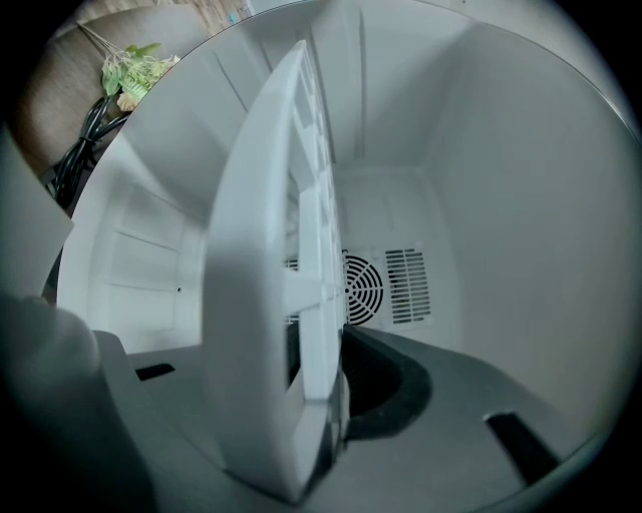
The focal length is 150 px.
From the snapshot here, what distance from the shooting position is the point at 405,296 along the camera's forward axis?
0.515 ft

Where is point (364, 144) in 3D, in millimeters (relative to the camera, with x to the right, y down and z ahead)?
(51, -136, 162)

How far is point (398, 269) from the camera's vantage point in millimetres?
165

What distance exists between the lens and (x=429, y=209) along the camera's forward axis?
6.70 inches

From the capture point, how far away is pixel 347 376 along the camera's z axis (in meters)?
0.08

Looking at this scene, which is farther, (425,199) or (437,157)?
(425,199)

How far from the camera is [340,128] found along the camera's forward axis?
0.14m

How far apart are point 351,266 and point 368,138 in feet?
0.51

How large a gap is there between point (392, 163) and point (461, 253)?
0.488 ft

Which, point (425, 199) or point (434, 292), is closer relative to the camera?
point (434, 292)

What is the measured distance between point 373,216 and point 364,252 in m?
0.05

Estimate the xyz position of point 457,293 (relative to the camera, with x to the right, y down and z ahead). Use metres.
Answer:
(0.158, 0.046, 0.141)

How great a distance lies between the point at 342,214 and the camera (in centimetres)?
19.0

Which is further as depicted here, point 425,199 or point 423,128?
point 425,199

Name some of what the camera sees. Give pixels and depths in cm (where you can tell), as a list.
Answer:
- shelf (292,250)
- fan vent (362,285): 16.1 cm

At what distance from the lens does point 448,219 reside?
150mm

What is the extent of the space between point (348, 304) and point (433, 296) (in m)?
0.10

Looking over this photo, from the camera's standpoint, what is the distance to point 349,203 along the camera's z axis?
0.631ft
